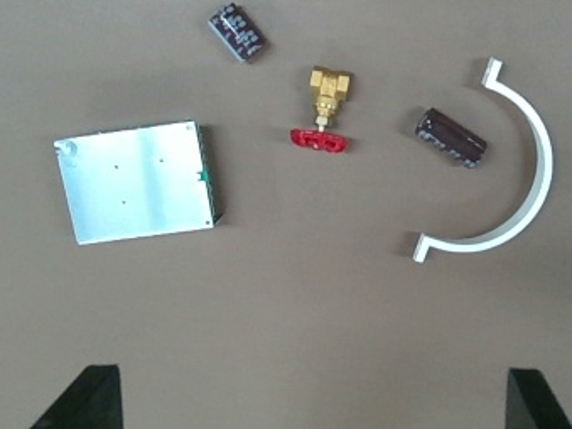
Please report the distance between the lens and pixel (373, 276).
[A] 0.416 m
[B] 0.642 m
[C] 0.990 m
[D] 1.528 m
[B] 0.642 m
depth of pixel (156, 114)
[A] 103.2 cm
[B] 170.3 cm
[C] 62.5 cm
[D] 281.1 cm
[C] 62.5 cm
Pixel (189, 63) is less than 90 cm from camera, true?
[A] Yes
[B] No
[A] Yes
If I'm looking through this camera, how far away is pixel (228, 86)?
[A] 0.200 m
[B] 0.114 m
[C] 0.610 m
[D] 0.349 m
[C] 0.610 m
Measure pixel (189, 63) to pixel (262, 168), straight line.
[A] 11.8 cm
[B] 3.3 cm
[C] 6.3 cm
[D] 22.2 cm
[A] 11.8 cm
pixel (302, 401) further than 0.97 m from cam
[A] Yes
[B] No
[B] No
